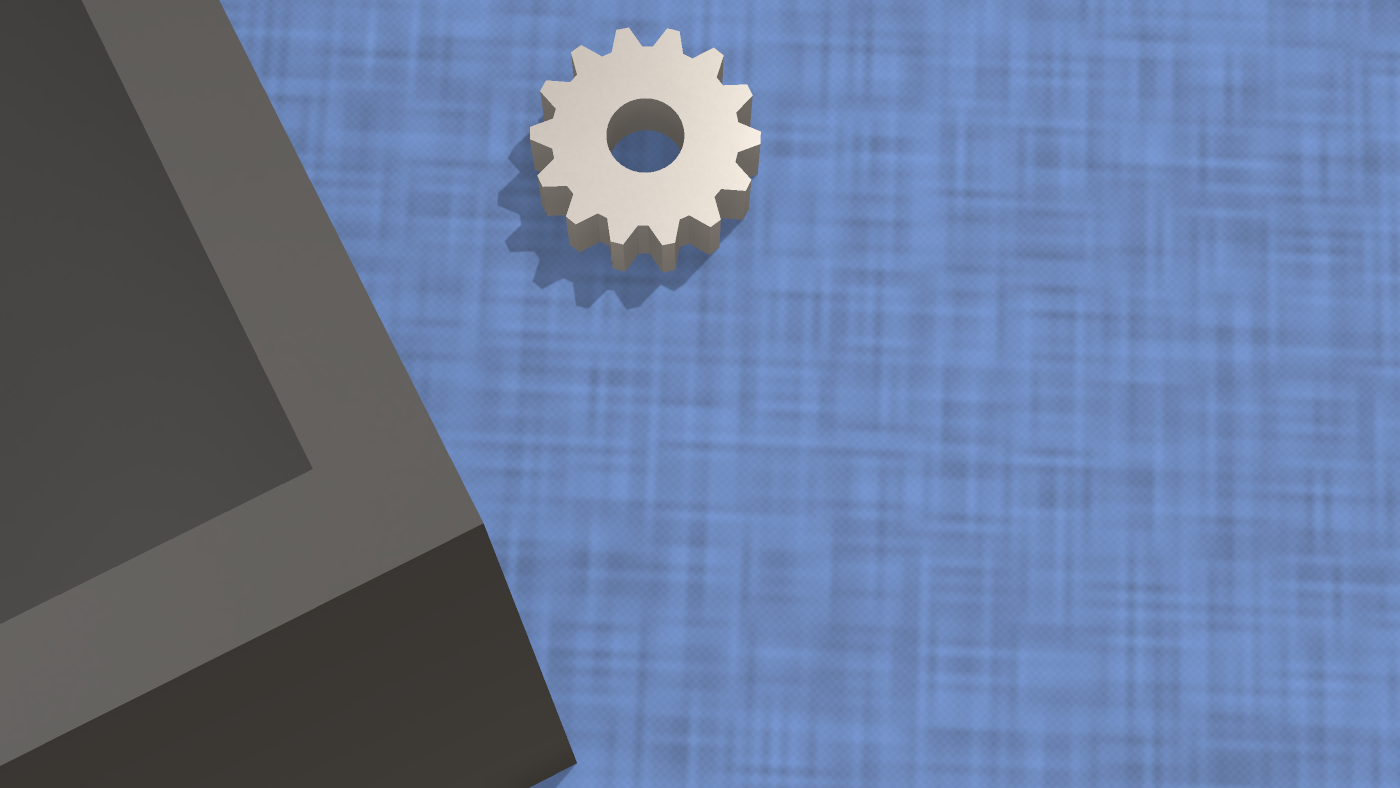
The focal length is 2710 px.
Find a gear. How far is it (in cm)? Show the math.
Position in the image: (626, 108)
Opposite edges: (532, 150), (759, 150)
Apparent size = 759 - 532 = 227 px
True size ≈ 3.8 cm
Depth = focal length · true size / apparent size = 2710 · 3.8 / 227 = 45.4 cm
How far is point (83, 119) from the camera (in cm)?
46.4
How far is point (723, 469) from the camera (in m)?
0.454
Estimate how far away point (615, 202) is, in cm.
44.7
